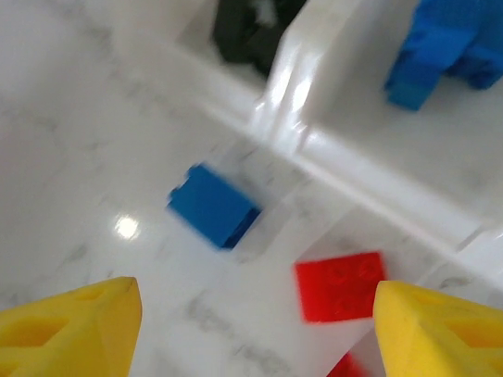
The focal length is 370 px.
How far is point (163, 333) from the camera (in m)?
0.21
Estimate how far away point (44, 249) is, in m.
0.24
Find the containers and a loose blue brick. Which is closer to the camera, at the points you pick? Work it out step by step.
Containers: at (293, 90), depth: about 17.2 cm
Loose blue brick: at (212, 206), depth: about 19.6 cm
Comparison: 17.2 < 19.6
Answer: containers
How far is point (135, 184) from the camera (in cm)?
24.0
